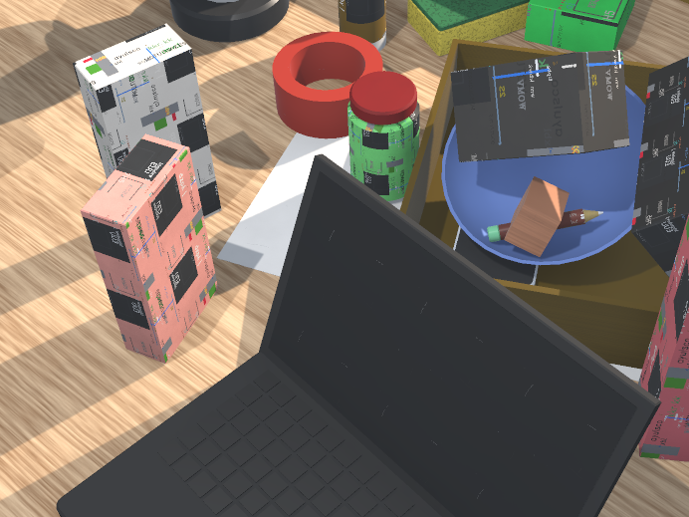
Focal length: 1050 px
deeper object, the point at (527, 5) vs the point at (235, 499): point at (527, 5)
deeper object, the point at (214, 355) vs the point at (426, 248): point at (214, 355)
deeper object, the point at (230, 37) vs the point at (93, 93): point at (230, 37)
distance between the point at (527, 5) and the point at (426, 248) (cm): 51.4
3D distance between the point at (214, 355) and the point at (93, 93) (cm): 23.5
